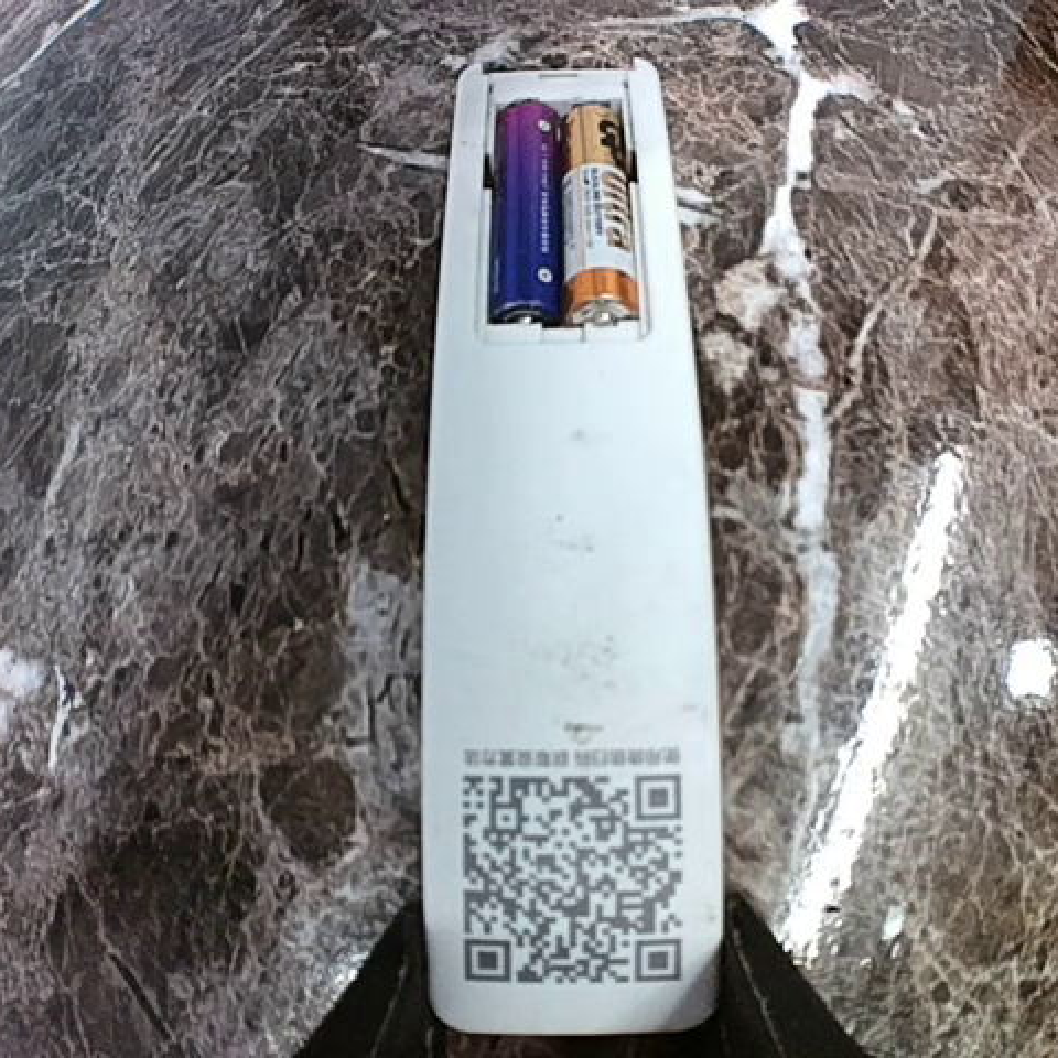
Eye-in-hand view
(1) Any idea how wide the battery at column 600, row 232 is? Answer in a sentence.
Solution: My estimate is 1.0 cm.
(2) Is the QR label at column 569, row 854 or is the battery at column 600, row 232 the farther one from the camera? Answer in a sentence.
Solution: That's the battery.
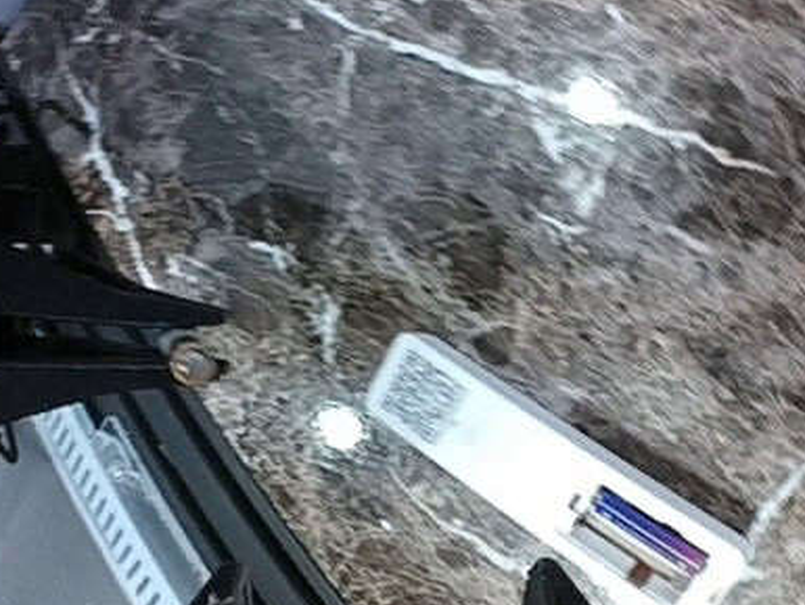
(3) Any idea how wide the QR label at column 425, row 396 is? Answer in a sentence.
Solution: My estimate is 2.7 cm.
